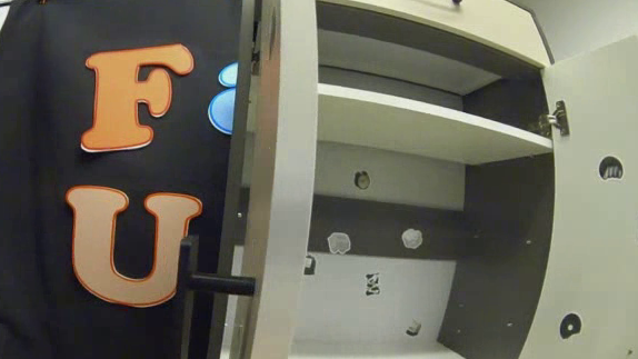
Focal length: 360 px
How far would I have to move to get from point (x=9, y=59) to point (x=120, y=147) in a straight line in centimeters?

45.7cm or so.

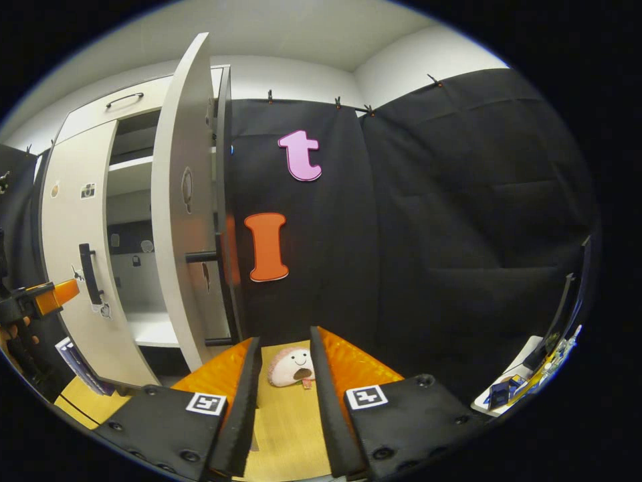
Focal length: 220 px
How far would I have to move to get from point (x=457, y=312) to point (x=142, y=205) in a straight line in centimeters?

124.8cm or so.

